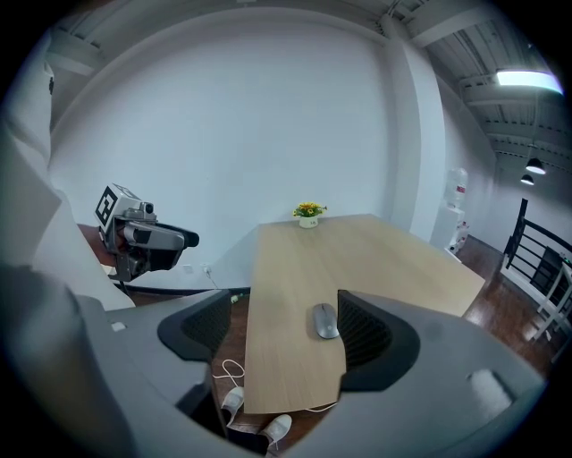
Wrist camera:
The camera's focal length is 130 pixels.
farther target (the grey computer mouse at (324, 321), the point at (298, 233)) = The point at (298, 233)
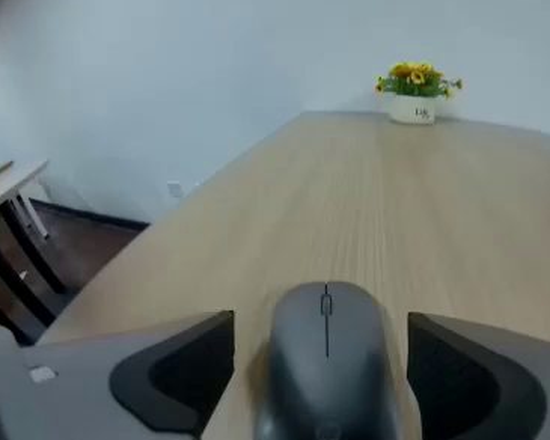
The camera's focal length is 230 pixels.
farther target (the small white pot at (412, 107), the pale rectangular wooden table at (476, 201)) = The small white pot
